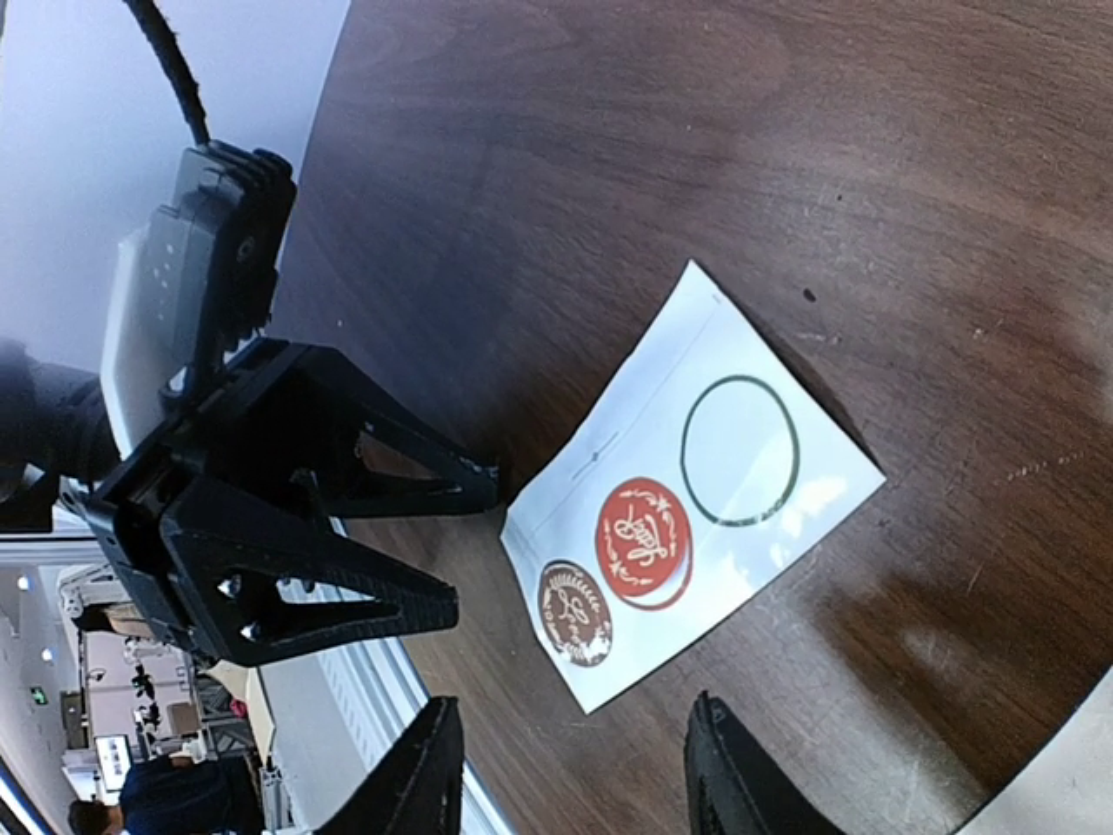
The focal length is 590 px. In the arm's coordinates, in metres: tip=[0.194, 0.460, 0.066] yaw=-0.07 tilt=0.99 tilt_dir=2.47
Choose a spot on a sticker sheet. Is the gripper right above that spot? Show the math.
Sticker sheet: pixel (705, 470)
Where the gripper would land: (744, 660)
Gap right in the picture ≈ -0.010 m
Gap up in the picture ≈ 0.043 m
Picture right, in the arm's axes = (cos(yaw), sin(yaw)) = (cos(-0.07), sin(-0.07)) = (0.998, -0.070)
Picture up, in the arm's axes = (-sin(yaw), cos(yaw)) = (0.070, 0.998)
Move = gap right · picture right + gap up · picture up = -0.010 · (0.998, -0.070) + 0.043 · (0.070, 0.998) = (-0.007, 0.044) m
Target = tip + move = (0.194, 0.460) + (-0.007, 0.044) = (0.187, 0.504) m
Distance to move = √((-0.007)² + 0.044²) = 0.045 m
Lined up (within 0.02 m)? 0.045 ≥ 0.02, so no
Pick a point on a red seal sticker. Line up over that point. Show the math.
Red seal sticker: pixel (644, 534)
Where the gripper would land: (744, 660)
Gap right in the picture ≈ -0.029 m
Gap up in the picture ≈ 0.028 m
Picture right, in the arm's axes = (cos(yaw), sin(yaw)) = (cos(-0.07), sin(-0.07)) = (0.998, -0.070)
Picture up, in the arm's axes = (-sin(yaw), cos(yaw)) = (0.070, 0.998)
Move = gap right · picture right + gap up · picture up = -0.029 · (0.998, -0.070) + 0.028 · (0.070, 0.998) = (-0.027, 0.030) m
Target = tip + move = (0.194, 0.460) + (-0.027, 0.030) = (0.167, 0.490) m
Distance to move = √((-0.027)² + 0.030²) = 0.040 m
Lined up already (within 0.02 m)? 0.040 ≥ 0.02, so no
